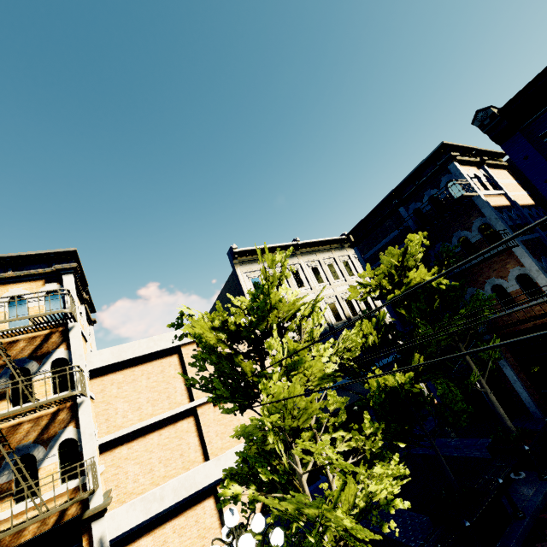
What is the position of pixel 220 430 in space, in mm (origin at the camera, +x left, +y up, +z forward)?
(2365, -6944, 12109)

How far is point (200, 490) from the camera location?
35.0 feet

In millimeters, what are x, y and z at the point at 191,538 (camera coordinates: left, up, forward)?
(3044, -9794, 10094)

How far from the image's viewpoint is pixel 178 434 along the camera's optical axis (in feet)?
37.5

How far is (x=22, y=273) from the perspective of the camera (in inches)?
381

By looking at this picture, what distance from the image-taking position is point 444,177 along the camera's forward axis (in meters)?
12.9

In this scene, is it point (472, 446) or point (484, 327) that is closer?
point (472, 446)

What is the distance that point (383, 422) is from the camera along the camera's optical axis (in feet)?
24.5

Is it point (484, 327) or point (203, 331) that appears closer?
point (203, 331)

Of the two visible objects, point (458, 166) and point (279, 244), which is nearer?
point (458, 166)

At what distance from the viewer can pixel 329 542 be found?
5.36m

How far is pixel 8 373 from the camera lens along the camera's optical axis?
842 cm

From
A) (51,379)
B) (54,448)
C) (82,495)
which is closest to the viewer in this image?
(82,495)

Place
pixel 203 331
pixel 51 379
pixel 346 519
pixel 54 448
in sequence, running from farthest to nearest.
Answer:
pixel 51 379 > pixel 54 448 > pixel 203 331 > pixel 346 519

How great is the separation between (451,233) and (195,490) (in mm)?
15571

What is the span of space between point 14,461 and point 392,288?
12600mm

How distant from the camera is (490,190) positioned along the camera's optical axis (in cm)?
1295

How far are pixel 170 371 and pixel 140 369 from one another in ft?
4.10

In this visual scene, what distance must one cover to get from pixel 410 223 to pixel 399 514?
12322 millimetres

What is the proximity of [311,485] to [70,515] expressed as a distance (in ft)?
30.2

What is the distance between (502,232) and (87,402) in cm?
1658

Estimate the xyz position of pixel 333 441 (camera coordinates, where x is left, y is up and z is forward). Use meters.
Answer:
(-3.28, -9.13, 14.88)

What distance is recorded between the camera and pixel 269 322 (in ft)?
21.9
